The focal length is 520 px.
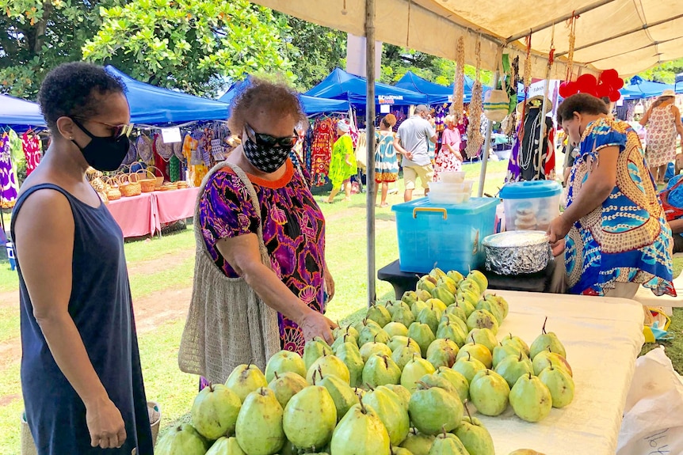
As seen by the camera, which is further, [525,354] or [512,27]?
[512,27]

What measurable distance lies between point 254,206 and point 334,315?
324cm

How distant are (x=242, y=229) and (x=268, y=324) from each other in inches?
16.1

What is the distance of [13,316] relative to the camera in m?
5.32

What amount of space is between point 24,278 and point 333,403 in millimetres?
1038

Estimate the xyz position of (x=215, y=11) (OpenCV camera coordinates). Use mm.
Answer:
(-3296, -5678, 13570)

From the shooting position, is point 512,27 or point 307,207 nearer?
point 307,207

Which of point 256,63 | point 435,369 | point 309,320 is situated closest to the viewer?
point 435,369

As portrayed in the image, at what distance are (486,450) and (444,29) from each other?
3.55 m

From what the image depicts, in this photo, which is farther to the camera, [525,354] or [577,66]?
[577,66]

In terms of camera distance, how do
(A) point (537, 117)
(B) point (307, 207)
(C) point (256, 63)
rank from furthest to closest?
(C) point (256, 63) → (A) point (537, 117) → (B) point (307, 207)

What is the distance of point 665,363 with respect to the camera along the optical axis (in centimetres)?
214

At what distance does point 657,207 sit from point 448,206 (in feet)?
4.06

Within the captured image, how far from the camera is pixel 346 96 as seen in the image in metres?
12.4

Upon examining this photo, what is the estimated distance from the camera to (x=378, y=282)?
21.1ft

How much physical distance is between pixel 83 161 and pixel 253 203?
0.60 m

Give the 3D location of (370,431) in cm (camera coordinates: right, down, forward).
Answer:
(6, 39, 99)

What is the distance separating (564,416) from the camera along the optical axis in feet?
4.80

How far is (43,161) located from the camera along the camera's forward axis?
65.2 inches

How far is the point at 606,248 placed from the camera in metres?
2.91

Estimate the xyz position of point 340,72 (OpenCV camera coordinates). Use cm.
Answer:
(-3, -393, 1308)

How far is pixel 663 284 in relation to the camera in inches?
117

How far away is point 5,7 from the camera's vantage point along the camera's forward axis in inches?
518
